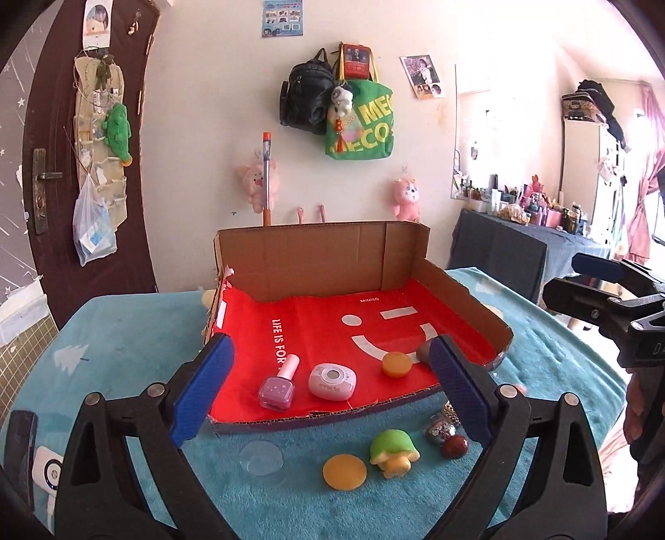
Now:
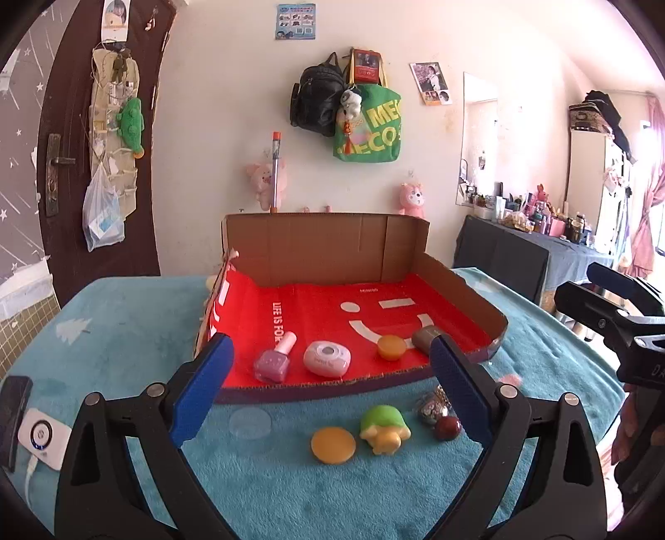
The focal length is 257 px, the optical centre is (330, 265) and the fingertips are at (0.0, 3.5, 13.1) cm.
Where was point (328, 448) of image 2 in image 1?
[340, 476]
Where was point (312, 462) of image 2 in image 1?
[325, 490]
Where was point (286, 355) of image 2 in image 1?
[290, 380]
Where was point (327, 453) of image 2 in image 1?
[339, 480]
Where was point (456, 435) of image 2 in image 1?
[464, 453]
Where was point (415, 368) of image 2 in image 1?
[422, 390]
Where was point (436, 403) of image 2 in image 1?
[444, 424]
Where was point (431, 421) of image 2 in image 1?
[439, 441]
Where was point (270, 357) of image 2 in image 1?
[275, 385]
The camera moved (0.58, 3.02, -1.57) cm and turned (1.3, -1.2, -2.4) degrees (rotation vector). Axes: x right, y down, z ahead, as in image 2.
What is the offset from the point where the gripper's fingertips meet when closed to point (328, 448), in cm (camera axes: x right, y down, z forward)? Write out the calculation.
In image 1: (340, 476)
Lens distortion: too large to triangulate
Depth by eye ≈ 17.1 cm
Right of the camera ≈ -0.1 cm
Down from the camera ≈ 15.1 cm
Offset = (right, down, depth) - fingertips = (-0.1, 15.1, 17.1) - (0.0, 3.5, 13.1) = (-0.1, 11.6, 4.0) cm
Would the fingertips close on that exact spot? no
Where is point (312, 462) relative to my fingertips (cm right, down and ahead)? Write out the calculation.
In image 1: (325, 490)
Lens distortion: too large to triangulate
Depth by eye ≈ 16.9 cm
Right of the camera ≈ -1.5 cm
Down from the camera ≈ 16.7 cm
Offset = (right, down, depth) - fingertips = (-1.5, 16.7, 16.9) - (0.0, 3.5, 13.1) = (-1.5, 13.2, 3.8) cm
Would the fingertips close on that exact spot? no
